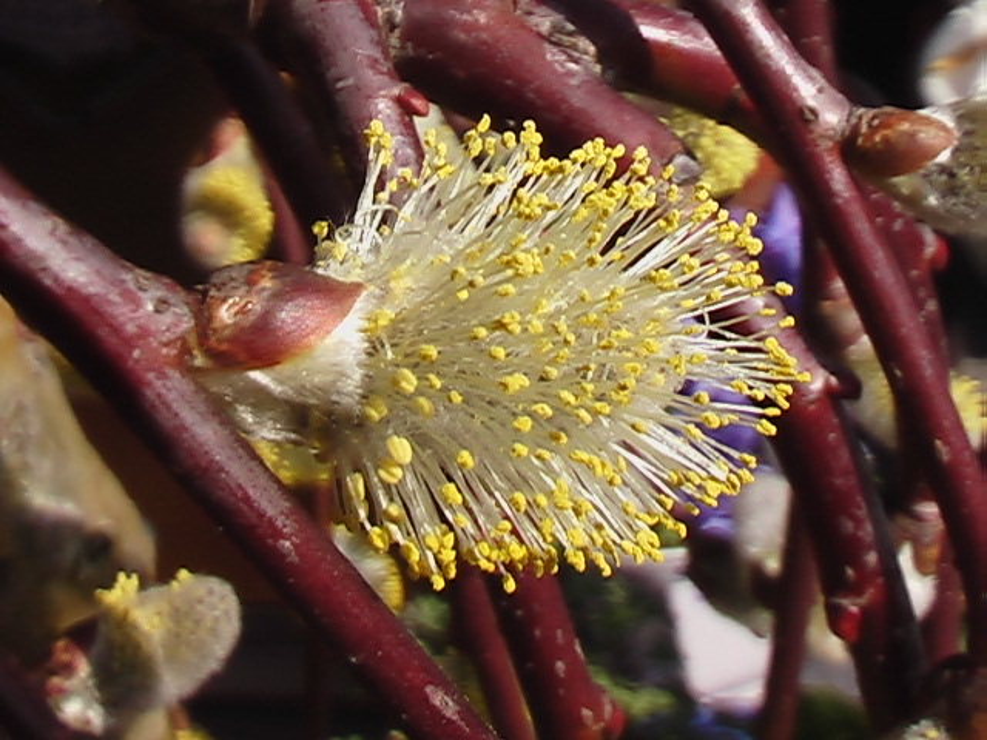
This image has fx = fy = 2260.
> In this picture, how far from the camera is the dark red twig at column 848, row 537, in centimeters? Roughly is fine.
around 11 centimeters
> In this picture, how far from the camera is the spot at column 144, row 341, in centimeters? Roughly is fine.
around 8 centimeters
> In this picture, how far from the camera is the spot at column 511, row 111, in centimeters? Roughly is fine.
around 11 centimeters
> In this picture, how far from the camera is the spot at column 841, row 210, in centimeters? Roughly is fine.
around 10 centimeters
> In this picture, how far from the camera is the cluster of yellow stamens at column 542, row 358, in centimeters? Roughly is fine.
around 9 centimeters
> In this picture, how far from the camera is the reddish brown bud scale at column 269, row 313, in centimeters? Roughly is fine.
around 8 centimeters
